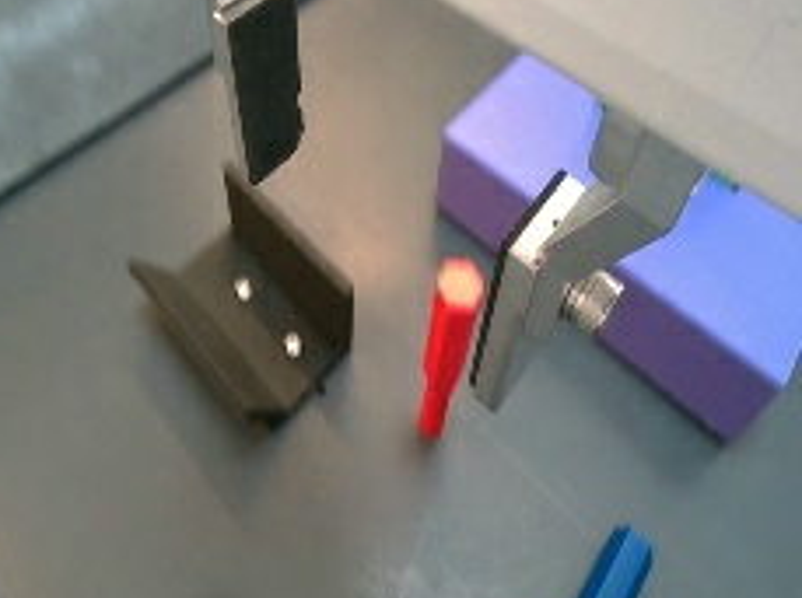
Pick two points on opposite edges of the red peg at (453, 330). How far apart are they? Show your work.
Physical size ≈ 10.1 cm
Opposite edges: (435, 440), (465, 261)
Apparent size = √((465 − 435)² + (440 − 261)²) = 181 px
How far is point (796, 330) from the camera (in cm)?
30.6
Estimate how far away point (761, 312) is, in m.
0.311
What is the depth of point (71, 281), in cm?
38.9
